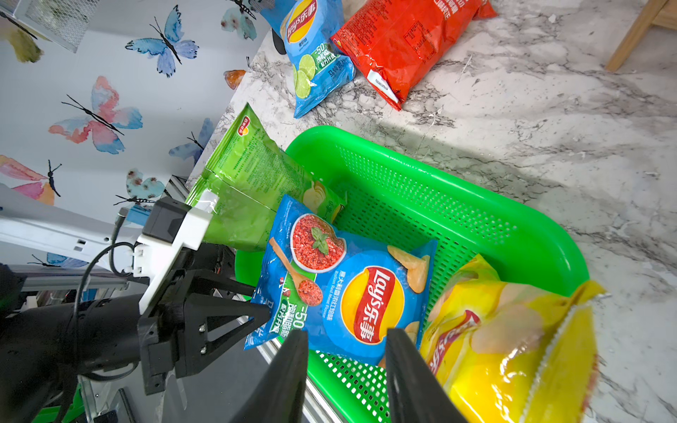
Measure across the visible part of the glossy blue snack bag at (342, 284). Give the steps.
True size ≈ 18.2 cm
Opposite edges: (261, 271), (427, 298)
Size in pixels = √((427 - 261)² + (298 - 271)²) = 168 px
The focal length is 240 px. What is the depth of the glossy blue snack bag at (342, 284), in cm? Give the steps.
Distance from the camera = focal length · true size / size in pixels = 240 · 18.2 / 168 = 26.0 cm
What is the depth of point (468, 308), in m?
0.202
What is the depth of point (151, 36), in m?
0.515
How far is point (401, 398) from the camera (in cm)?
7.2
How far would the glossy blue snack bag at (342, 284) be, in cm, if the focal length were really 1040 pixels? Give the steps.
Distance from the camera = focal length · true size / size in pixels = 1040 · 18.2 / 168 = 112.7 cm
